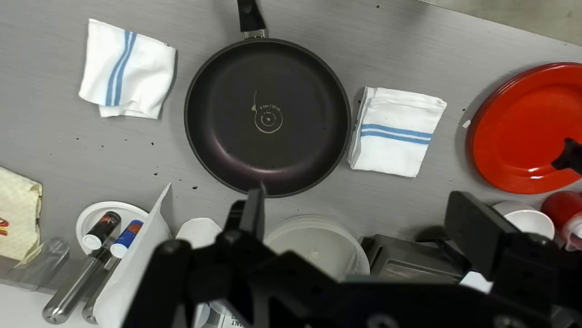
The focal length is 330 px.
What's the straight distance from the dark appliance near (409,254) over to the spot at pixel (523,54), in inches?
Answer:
16.7 in
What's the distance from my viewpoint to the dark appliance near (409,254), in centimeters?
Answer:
69.1 cm
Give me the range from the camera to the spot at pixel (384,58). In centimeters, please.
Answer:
60.0 cm
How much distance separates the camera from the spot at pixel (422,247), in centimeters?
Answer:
72.7 cm
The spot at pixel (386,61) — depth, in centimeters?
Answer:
60.2 cm
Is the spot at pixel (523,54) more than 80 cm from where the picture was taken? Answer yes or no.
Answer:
No
